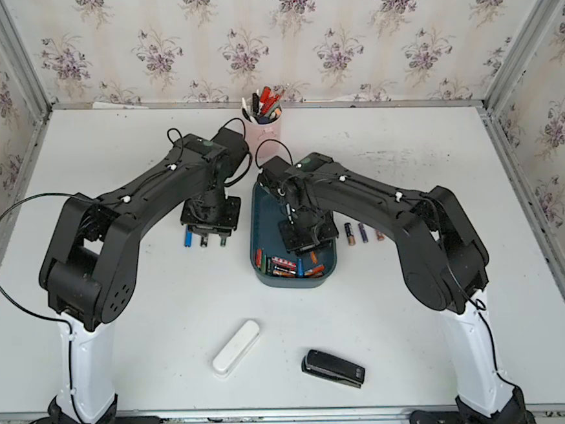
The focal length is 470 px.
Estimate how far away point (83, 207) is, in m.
0.528
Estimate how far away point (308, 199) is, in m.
0.725
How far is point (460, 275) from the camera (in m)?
0.565
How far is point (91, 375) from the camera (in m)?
0.589
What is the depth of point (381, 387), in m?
0.810
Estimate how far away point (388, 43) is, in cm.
114.9
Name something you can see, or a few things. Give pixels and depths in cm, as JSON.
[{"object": "black stapler", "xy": [315, 362], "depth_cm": 79.1}, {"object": "pens in cup", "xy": [264, 108], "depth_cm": 108.6}, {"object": "white rectangular case", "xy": [225, 359], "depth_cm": 79.6}]
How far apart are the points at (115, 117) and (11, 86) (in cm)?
24.8
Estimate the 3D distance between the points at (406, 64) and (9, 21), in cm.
94.4
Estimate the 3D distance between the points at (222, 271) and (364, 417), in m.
0.355
